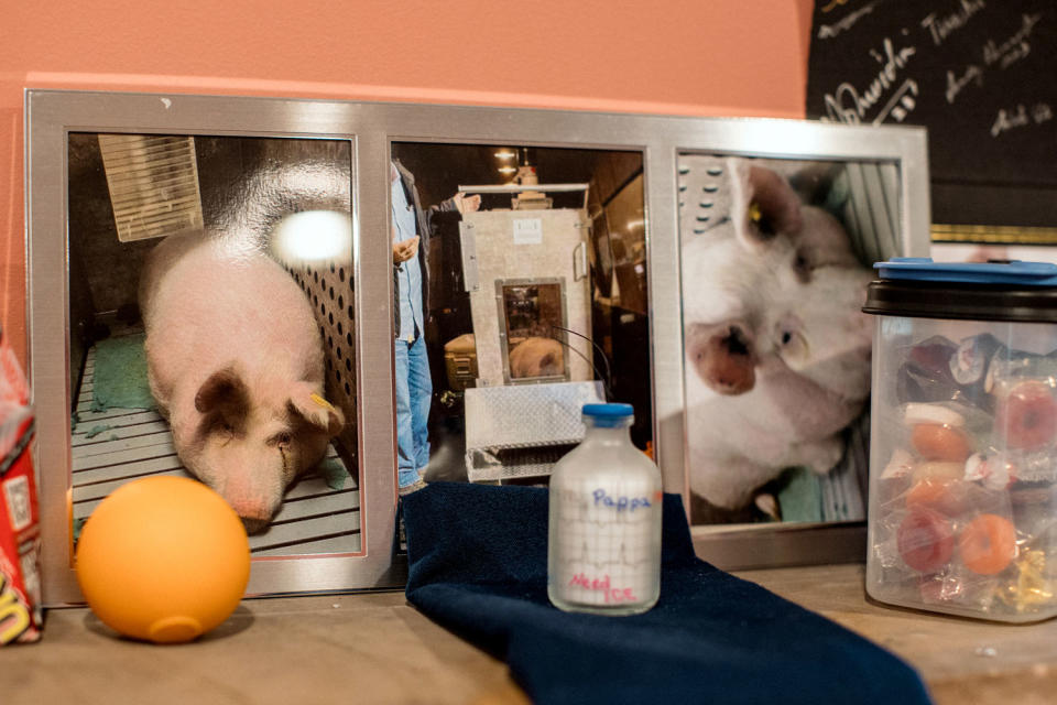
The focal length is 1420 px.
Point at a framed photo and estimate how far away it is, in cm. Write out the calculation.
Position in the image: (410, 269)
Edges: (33, 335), (925, 249)
Size in the image = √((925 − 33)² + (335 − 249)²) = 896 px
Physical size ≈ 40.1 cm
Distance from the camera = focal length × physical size / size in the image = 1420 × 40.1 / 896 = 63.6 cm
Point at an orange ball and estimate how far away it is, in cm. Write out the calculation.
Position in the image: (162, 560)
Edges: (76, 566), (248, 551)
Size in the image = √((248 − 76)² + (566 − 551)²) = 173 px
Physical size ≈ 6.5 cm
Distance from the camera = focal length × physical size / size in the image = 1420 × 6.5 / 173 = 53.4 cm
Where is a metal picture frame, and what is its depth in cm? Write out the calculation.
Position in the image: (376, 288)
Edges: (32, 301), (924, 255)
Size in the image = √((924 − 32)² + (301 − 255)²) = 893 px
Physical size ≈ 40.0 cm
Distance from the camera = focal length × physical size / size in the image = 1420 × 40.0 / 893 = 63.6 cm
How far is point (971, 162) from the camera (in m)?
0.757
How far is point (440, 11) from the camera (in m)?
0.677
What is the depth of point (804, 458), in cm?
68.2
